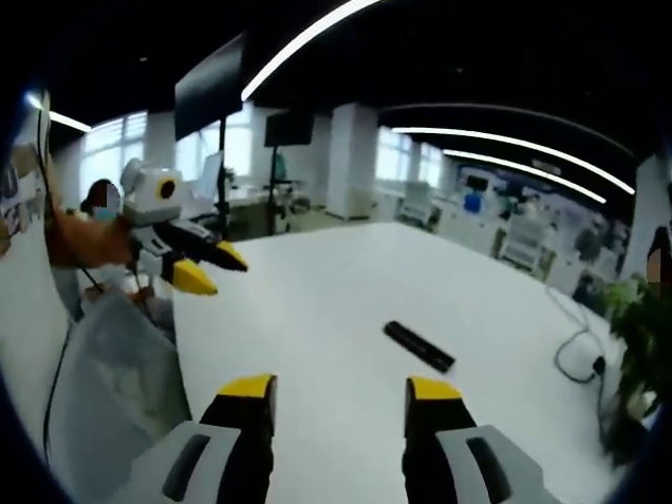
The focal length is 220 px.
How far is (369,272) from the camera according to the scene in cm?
64.8

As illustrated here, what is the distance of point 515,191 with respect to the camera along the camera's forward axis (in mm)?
3084

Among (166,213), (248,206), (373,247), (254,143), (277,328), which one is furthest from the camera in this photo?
(254,143)

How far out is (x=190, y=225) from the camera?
0.244m

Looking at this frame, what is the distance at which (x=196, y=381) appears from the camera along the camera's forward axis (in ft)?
0.793

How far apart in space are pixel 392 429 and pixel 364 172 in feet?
14.368

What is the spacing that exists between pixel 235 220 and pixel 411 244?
1802 mm

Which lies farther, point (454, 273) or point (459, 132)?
point (459, 132)

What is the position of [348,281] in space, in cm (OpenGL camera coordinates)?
(3.2, -7.8, -58.3)

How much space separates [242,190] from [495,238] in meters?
3.031

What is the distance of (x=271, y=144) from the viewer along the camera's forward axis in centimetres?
188.5

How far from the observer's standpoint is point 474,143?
12.292 feet

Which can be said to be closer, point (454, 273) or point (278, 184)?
point (454, 273)

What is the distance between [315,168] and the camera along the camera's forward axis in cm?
429.5

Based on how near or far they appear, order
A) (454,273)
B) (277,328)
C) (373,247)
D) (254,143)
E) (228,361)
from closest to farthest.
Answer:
(228,361) → (277,328) → (454,273) → (373,247) → (254,143)

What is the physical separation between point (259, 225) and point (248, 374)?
2.109 m

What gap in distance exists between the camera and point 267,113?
3.444m

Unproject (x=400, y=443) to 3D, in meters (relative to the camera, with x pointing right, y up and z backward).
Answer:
(0.081, -0.233, -0.191)

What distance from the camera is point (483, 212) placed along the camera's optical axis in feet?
9.173

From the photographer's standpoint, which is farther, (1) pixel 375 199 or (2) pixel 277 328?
(1) pixel 375 199

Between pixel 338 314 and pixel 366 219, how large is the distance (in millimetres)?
4066

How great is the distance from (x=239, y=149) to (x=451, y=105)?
395.7 centimetres

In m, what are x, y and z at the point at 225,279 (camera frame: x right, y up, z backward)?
(-0.291, -0.069, -0.535)
